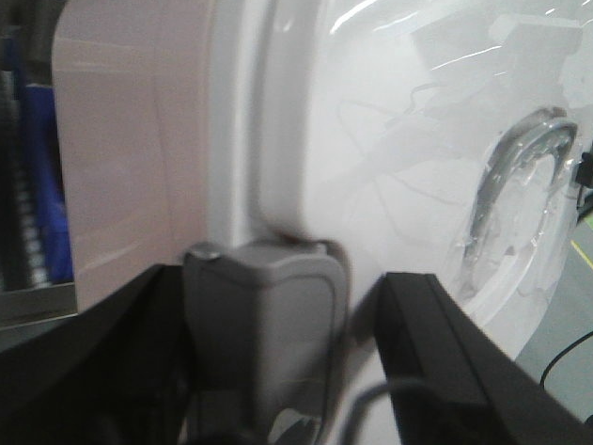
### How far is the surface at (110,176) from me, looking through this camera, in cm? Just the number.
14

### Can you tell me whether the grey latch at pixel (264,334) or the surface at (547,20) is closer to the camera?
grey latch at pixel (264,334)

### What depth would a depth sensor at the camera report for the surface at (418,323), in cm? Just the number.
9

